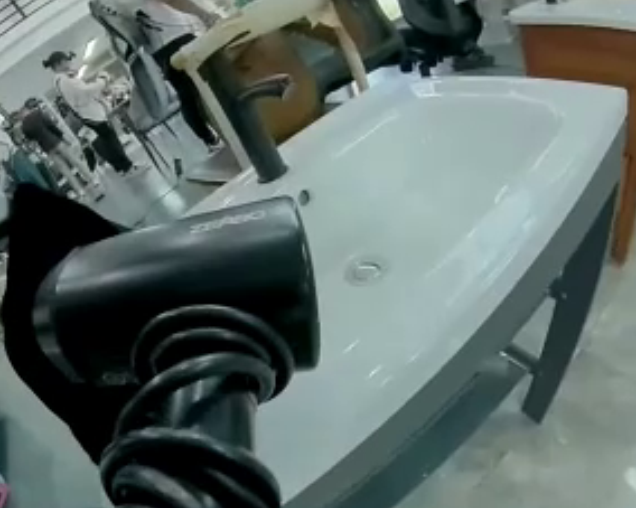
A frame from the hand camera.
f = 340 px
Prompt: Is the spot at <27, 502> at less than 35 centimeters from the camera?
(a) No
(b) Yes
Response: a

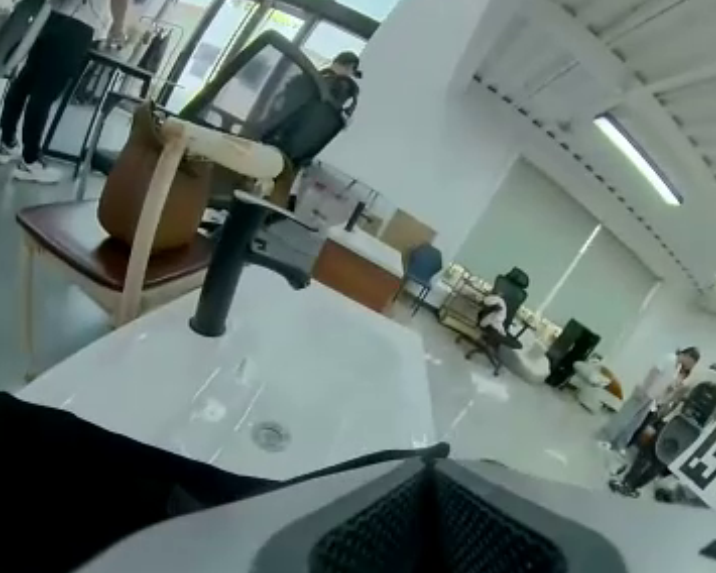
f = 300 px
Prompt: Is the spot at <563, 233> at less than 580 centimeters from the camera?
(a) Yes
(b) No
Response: a

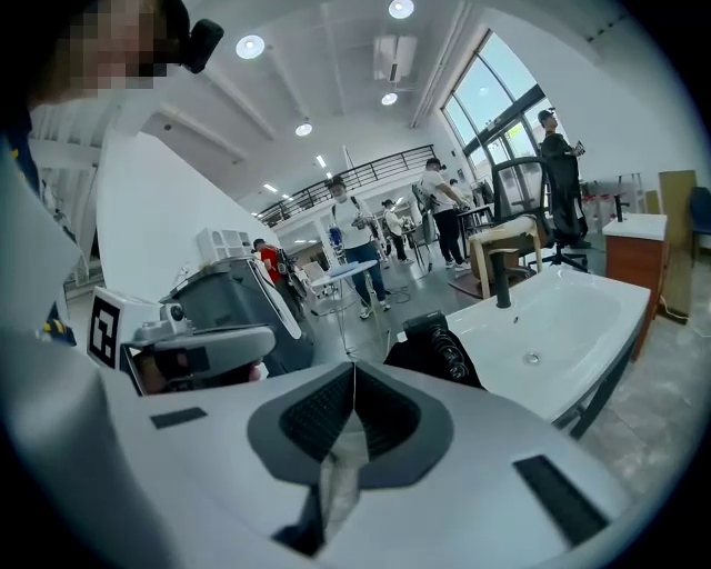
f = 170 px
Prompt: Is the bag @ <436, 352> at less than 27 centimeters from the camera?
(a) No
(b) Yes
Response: a

